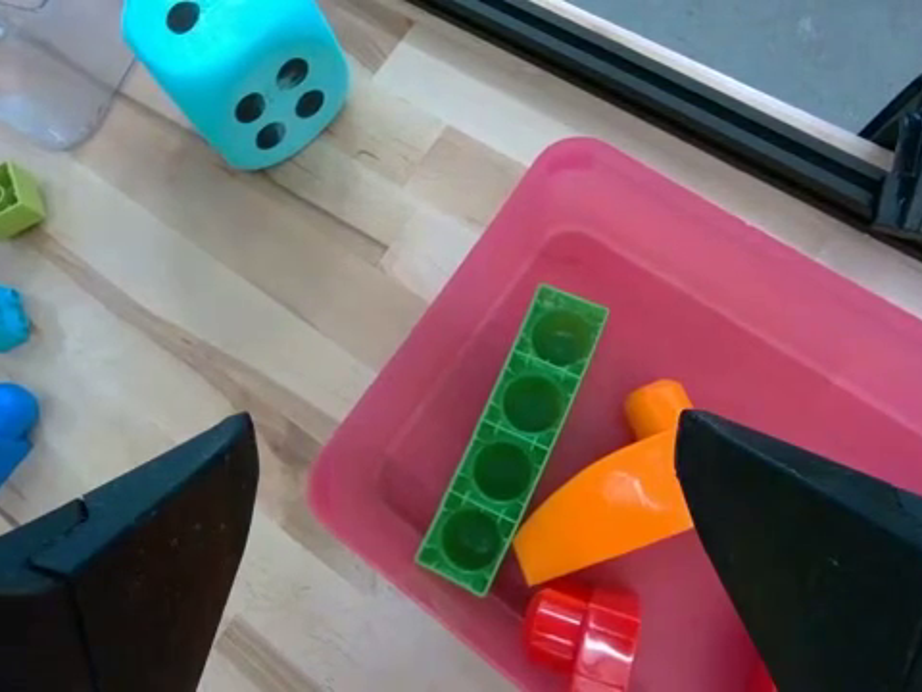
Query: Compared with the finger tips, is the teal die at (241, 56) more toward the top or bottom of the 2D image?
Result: top
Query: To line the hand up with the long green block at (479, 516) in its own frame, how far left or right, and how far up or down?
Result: right 12 mm and down 98 mm
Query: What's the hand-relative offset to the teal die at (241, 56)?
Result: left 91 mm, up 78 mm and forward 204 mm
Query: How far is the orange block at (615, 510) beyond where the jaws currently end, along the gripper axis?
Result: approximately 111 mm
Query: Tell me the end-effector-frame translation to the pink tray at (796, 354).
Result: right 159 mm, down 48 mm and forward 167 mm
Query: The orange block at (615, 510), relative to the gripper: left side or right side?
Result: right
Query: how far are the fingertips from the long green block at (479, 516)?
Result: approximately 152 mm
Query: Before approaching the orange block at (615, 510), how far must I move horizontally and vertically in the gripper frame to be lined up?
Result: right 65 mm and down 92 mm
